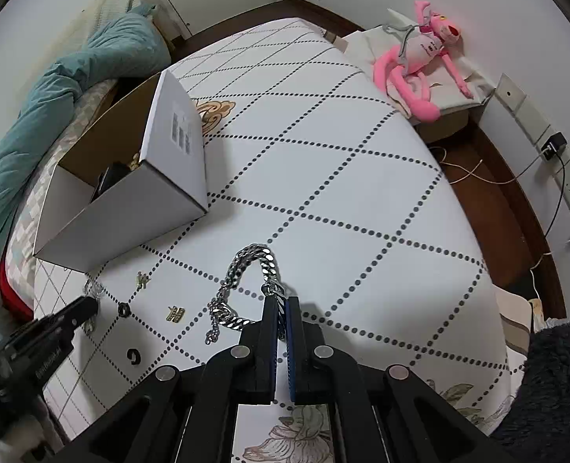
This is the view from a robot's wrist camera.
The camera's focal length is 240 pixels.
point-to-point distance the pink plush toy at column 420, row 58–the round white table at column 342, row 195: 632 mm.
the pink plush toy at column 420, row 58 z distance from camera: 450 mm.
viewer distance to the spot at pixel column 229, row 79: 237 mm.
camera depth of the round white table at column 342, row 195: 151 mm.
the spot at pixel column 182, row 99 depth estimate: 177 mm.
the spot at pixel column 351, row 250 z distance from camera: 138 mm.
